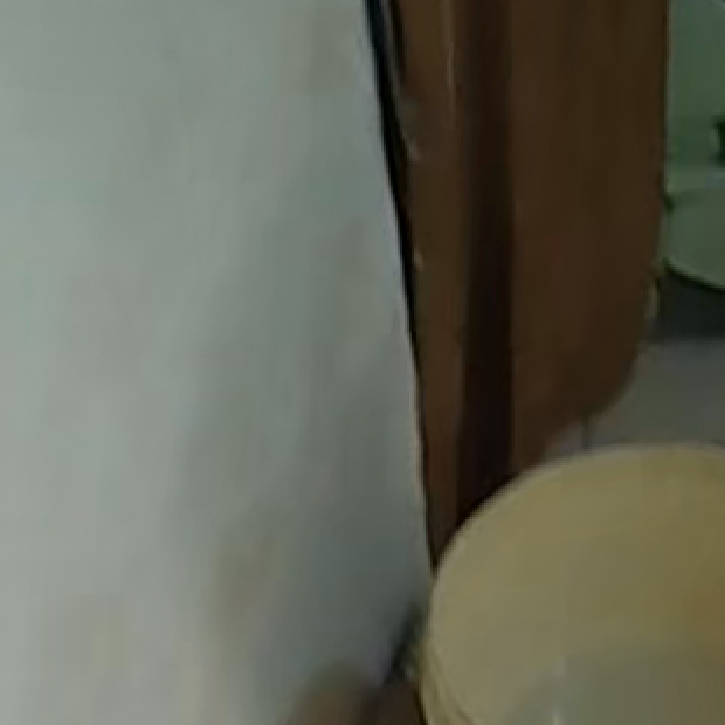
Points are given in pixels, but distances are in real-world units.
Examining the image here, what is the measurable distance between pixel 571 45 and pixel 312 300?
649 mm

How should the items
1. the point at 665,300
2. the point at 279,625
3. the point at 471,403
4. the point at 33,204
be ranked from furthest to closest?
the point at 665,300, the point at 471,403, the point at 279,625, the point at 33,204

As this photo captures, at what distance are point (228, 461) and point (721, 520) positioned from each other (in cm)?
34.9

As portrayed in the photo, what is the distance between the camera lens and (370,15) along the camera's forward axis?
45.21 inches

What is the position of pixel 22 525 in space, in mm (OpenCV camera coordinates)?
(-172, 83, 776)

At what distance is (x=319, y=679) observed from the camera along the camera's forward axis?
4.115 feet

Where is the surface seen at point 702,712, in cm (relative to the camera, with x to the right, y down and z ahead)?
(24.7, 25.4, 107.2)

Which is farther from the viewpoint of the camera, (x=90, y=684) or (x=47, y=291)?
(x=90, y=684)

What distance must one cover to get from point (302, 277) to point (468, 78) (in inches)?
8.95

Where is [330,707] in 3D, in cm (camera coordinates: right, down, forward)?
(-2.8, 29.7, 128.7)

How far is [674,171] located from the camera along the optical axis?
2115 millimetres

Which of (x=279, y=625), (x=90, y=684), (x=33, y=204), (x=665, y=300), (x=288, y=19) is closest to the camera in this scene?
(x=33, y=204)

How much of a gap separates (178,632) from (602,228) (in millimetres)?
1014

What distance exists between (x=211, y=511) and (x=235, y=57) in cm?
29.1

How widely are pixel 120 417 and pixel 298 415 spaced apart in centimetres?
29.7

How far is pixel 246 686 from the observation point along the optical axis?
1.104 meters

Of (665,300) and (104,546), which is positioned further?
(665,300)

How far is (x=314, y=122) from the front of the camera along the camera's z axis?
3.468ft

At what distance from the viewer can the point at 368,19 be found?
1152 mm

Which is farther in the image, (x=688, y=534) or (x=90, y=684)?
(x=688, y=534)

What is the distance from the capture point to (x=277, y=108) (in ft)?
3.275

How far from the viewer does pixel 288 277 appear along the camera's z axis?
1.089m

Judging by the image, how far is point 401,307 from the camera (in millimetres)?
1318
